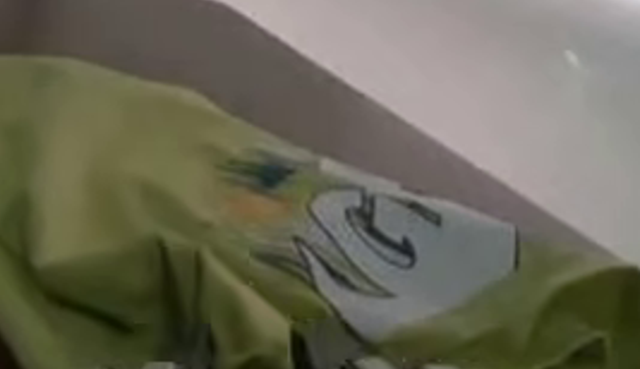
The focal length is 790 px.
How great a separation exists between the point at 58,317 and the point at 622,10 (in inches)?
27.20

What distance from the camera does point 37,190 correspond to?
294 millimetres

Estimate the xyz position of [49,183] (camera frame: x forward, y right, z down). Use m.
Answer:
(0.301, -0.107, 0.000)

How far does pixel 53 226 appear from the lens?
0.281 m

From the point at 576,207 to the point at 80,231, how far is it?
24.92 inches

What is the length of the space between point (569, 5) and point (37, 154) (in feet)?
2.151

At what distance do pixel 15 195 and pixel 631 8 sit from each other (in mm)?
677

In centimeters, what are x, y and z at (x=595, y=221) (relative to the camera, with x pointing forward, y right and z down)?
(81.1, 26.5, 3.6)

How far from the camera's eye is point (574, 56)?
830mm

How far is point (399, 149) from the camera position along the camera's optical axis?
0.669 meters

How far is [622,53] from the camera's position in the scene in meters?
0.804

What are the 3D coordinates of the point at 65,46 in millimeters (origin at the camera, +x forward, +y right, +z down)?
(562, -188, -101)

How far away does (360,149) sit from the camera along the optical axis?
0.623 m

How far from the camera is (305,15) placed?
101.3 cm

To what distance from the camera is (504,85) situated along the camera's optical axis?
0.868 meters

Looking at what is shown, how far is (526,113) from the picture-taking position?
0.853 meters
